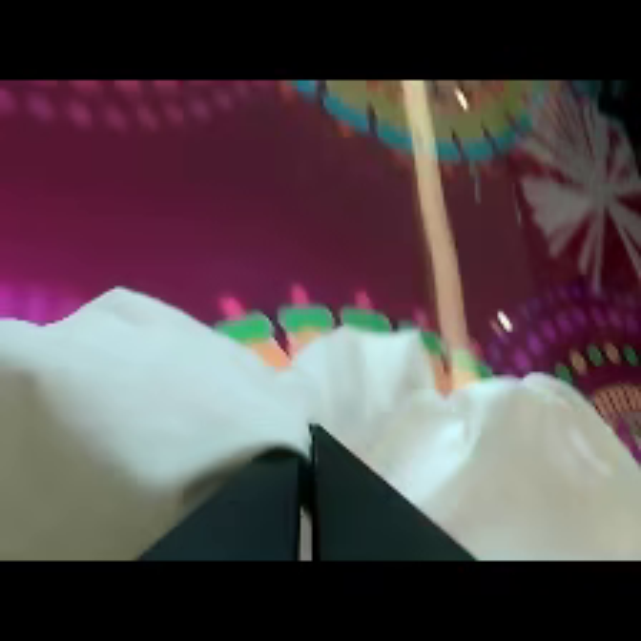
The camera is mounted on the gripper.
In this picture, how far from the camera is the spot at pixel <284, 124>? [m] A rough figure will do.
0.63 m
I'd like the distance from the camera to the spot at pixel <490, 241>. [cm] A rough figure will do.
72 cm
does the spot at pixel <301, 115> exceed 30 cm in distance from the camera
yes
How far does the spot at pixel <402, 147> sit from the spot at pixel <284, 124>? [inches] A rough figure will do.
5 in
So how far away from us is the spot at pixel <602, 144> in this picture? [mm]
894 mm
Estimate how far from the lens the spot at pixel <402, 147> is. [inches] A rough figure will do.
28 in
